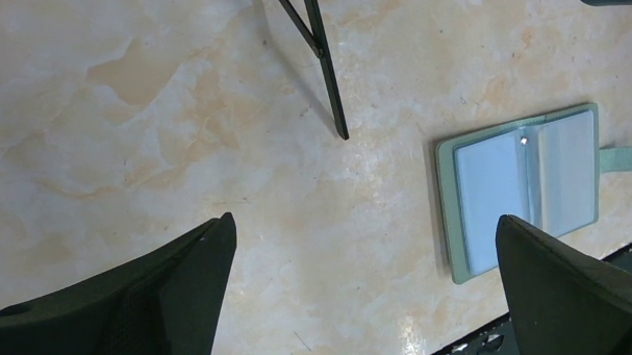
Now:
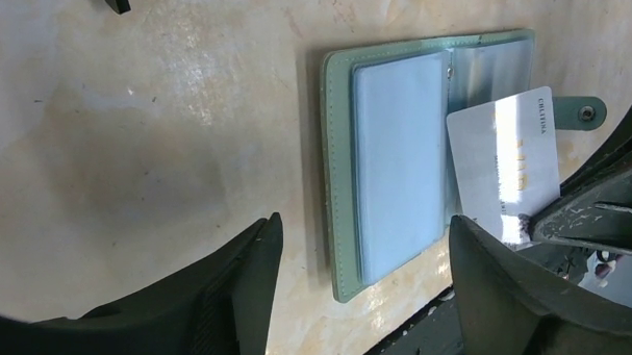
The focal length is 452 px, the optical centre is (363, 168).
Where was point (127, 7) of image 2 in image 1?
[347, 136]
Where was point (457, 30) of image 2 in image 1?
[528, 114]
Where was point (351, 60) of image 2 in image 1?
[453, 145]
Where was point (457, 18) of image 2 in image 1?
[527, 106]
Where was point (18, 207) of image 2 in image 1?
[307, 221]
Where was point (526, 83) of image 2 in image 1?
[591, 140]
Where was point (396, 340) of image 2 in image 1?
[504, 323]
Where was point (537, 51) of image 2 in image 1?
[605, 115]
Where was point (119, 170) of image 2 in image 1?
[343, 205]
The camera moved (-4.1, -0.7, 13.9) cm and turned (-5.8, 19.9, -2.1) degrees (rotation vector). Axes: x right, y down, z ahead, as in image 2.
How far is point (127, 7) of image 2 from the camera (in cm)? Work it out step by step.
In image 1: (347, 136)
Lens distortion: small
Corrected for the turn = (347, 136) rotated by (5.8, -19.9, 2.1) degrees = (182, 81)
Shift in y = 81 - 7 = 74 px
Pixels from centre = 81 - 168 = -87 px
Depth = (focal length × move down - pixels from centre × move ahead) / shift = (452 × (-0.7) - (-87) × 13.9) / 74 = (-316.4 - (-1209.3)) / 74 = 892.9 / 74 = 12.1 cm
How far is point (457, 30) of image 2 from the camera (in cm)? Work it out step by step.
In image 1: (528, 114)
Lens distortion: small
Corrected for the turn = (528, 114) rotated by (5.8, -19.9, 2.1) degrees = (368, 74)
Shift in x = 368 - 457 = -89 px
Pixels from centre = 368 - 363 = 5 px
Depth = (focal length × move right - pixels from centre × move ahead) / shift = (452 × (-4.1) - 5 × 13.9) / (-89) = (-1853.2 - 69.5) / (-89) = -1922.7 / (-89) = 21.6 cm
